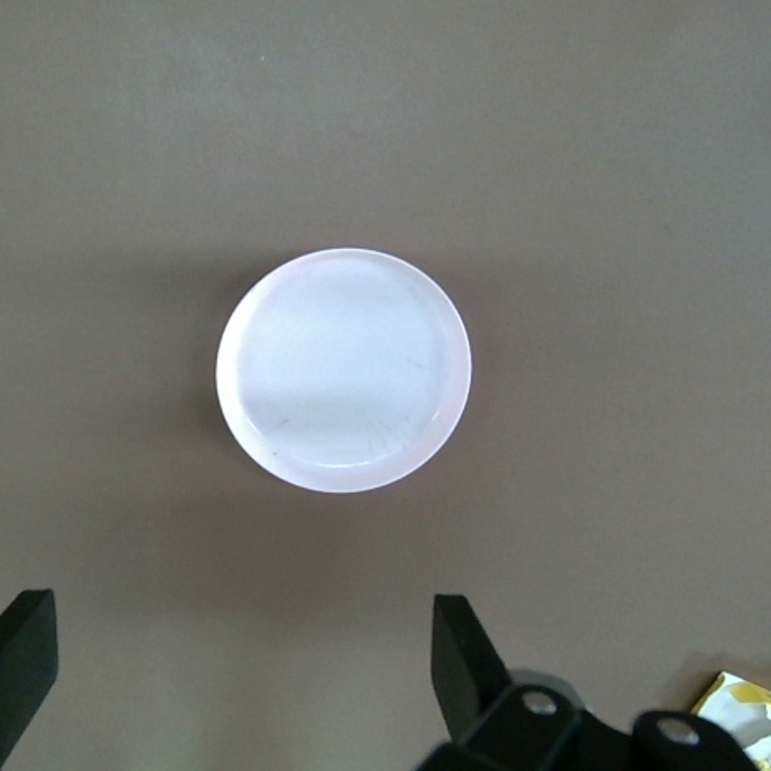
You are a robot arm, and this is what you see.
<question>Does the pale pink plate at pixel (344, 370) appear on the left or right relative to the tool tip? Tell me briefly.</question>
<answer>Going by the photo, right.</answer>
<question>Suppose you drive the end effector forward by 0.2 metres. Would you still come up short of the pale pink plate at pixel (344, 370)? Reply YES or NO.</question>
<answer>YES</answer>
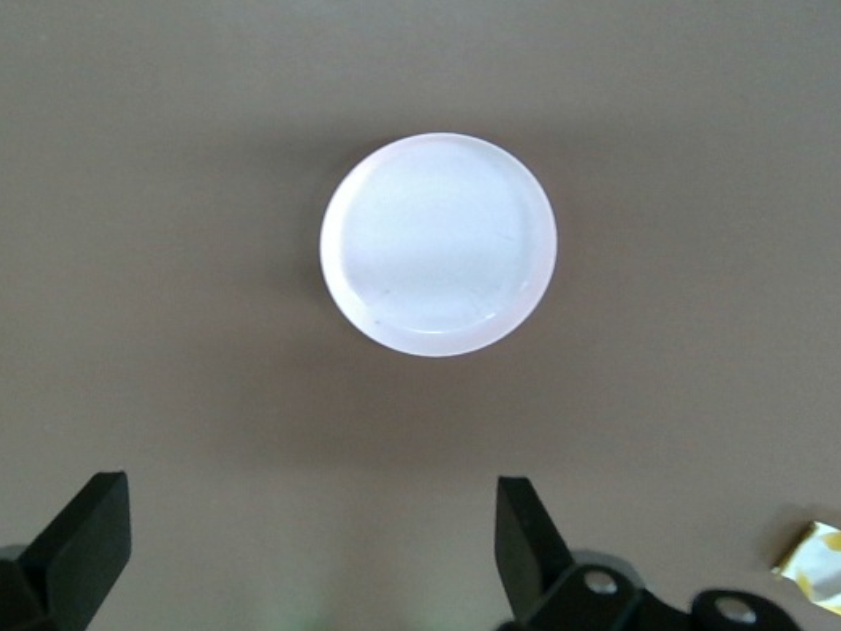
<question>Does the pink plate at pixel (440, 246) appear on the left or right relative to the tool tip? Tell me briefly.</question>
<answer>Going by the photo, right.</answer>
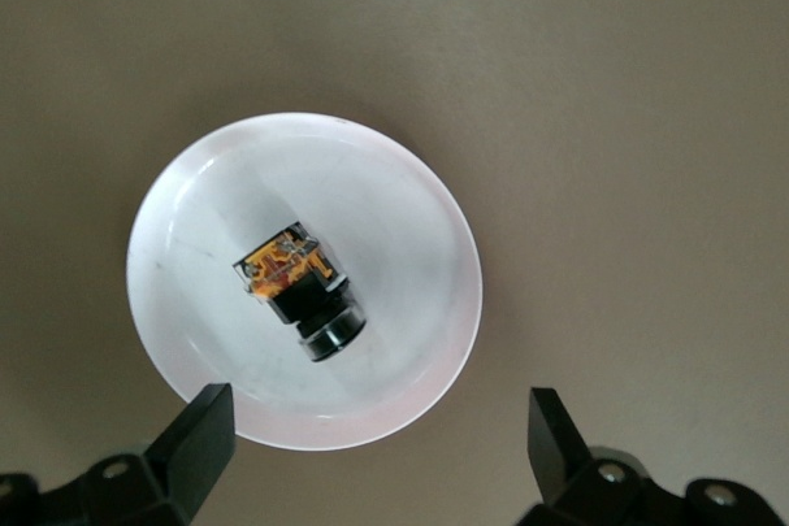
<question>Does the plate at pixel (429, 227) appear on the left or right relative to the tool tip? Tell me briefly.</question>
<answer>Going by the photo, right.</answer>
